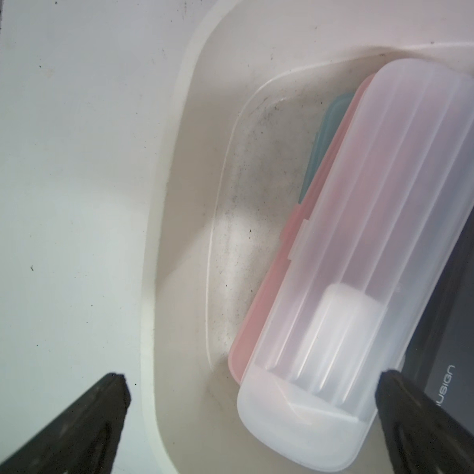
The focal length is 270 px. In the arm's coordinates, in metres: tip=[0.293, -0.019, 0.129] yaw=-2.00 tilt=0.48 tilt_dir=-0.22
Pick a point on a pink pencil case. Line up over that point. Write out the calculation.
Pink pencil case: pixel (243, 346)
Where the gripper would land: (266, 327)
Offset right in the picture ≈ -0.015 m
Offset up in the picture ≈ -0.016 m
Picture right, in the arm's axes = (cos(yaw), sin(yaw)) = (cos(-2.00), sin(-2.00)) = (-0.416, -0.909)
Picture up, in the arm's axes = (-sin(yaw), cos(yaw)) = (0.909, -0.416)
Move = offset right × picture right + offset up × picture up = -0.015 × (-0.416, -0.909) + (-0.016) × (0.909, -0.416) = (-0.008, 0.020) m
Target = tip + move = (0.293, -0.019) + (-0.008, 0.020) = (0.285, 0.001) m
Length of the move = √((-0.008)² + 0.020²) = 0.022 m
Lined up before the move (within 0.02 m)? 0.022 ≥ 0.02, so no
